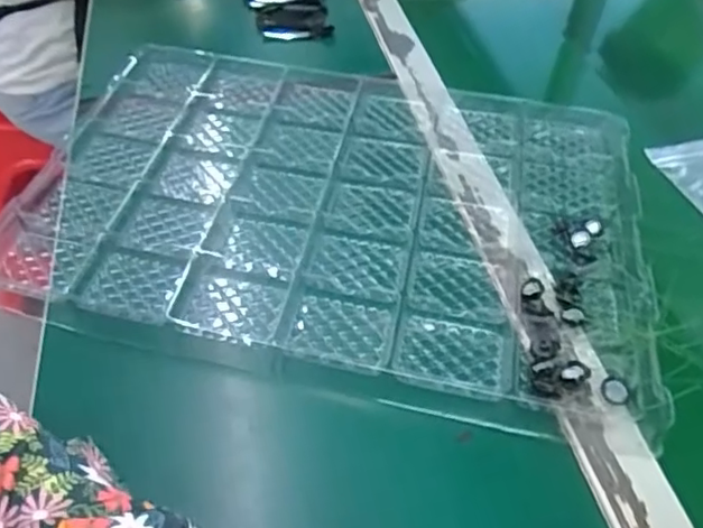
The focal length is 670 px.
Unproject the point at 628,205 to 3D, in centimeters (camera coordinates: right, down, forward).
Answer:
(20.3, -4.4, 51.2)

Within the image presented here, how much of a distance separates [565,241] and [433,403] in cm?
17.5

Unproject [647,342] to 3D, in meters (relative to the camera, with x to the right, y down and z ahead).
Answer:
(0.172, 0.045, 0.411)

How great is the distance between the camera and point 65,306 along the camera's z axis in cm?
42.2

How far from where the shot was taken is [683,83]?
1.499 metres

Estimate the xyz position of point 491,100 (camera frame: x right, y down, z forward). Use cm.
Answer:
(12.7, -15.0, 61.6)

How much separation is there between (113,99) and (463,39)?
37.9cm

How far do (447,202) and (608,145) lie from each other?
0.152 metres

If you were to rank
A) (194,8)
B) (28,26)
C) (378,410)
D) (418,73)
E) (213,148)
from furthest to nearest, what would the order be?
(28,26)
(194,8)
(418,73)
(213,148)
(378,410)

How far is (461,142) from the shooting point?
22.89 inches

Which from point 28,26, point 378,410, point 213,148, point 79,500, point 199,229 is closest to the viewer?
point 79,500

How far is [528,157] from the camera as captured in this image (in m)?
0.570

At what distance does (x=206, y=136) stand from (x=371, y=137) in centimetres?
14.3

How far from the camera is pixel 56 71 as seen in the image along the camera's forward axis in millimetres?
1004

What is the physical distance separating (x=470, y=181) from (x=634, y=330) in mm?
179

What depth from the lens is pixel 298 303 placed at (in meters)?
0.445

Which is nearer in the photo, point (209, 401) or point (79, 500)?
point (79, 500)

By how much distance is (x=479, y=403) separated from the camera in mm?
399

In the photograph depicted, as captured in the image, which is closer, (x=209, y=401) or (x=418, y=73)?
(x=209, y=401)

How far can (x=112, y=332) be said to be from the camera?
0.422 metres

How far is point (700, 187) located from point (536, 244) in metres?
0.165

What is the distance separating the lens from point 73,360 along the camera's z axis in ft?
1.367

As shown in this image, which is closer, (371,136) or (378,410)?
(378,410)
